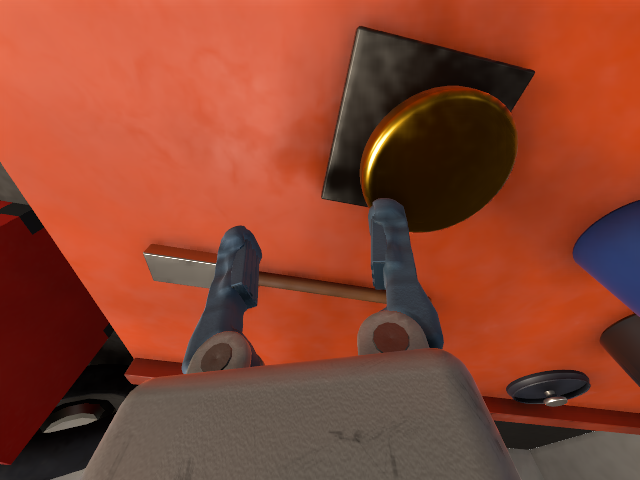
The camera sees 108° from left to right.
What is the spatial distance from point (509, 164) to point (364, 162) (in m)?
0.074

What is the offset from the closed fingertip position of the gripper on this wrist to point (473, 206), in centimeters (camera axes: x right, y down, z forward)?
(9.4, -1.5, 1.4)

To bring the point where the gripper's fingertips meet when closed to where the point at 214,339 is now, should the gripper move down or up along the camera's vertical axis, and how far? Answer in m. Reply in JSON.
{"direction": "down", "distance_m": 0.036}

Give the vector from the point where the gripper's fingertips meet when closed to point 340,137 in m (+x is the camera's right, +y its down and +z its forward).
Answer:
(0.019, -0.067, 0.042)

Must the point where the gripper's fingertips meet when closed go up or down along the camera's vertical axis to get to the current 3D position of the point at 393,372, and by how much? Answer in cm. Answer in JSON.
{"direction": "down", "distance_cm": 2.9}

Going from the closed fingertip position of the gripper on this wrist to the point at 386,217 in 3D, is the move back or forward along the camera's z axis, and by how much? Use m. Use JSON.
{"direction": "back", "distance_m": 0.022}

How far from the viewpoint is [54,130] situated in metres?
0.179

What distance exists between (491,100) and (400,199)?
0.190 feet

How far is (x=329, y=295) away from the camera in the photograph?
27.2 cm

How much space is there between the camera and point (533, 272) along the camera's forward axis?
10.17 inches

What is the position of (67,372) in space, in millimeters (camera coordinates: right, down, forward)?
(-1706, 895, 1584)

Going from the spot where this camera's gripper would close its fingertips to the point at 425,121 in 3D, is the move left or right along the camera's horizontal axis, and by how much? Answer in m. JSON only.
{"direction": "right", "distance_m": 0.054}

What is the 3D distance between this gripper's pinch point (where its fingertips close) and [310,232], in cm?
11.0

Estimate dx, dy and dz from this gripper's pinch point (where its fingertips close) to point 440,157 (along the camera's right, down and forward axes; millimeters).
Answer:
(66, -37, -3)

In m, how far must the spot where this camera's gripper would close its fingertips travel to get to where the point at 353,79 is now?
0.099

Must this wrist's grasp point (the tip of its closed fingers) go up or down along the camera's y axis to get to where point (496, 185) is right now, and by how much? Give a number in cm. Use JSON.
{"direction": "up", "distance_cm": 2.5}

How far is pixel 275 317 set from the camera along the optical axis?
0.328 m

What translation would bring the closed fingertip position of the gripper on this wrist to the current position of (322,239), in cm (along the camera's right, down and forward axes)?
(0.7, 0.4, 11.5)

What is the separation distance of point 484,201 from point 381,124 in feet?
0.246

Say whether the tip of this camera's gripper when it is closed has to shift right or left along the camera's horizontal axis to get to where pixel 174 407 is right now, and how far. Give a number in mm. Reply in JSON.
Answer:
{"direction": "left", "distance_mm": 24}
